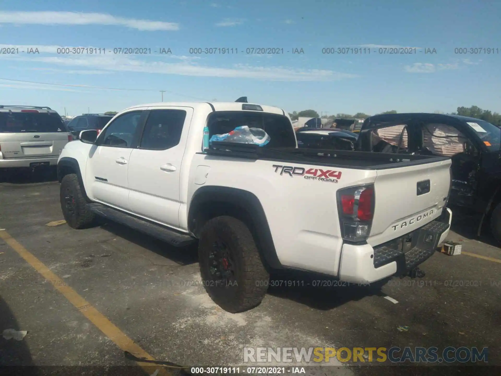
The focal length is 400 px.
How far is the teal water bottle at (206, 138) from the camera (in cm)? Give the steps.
Opposite edges: (206, 126), (204, 150)
Physical span ~ 25.1 cm
Span in the image = sqrt((206 - 204)**2 + (150 - 126)**2) = 24 px
Depth = focal length * physical span / span in the image = 400 * 25.1 / 24 = 418.3 cm
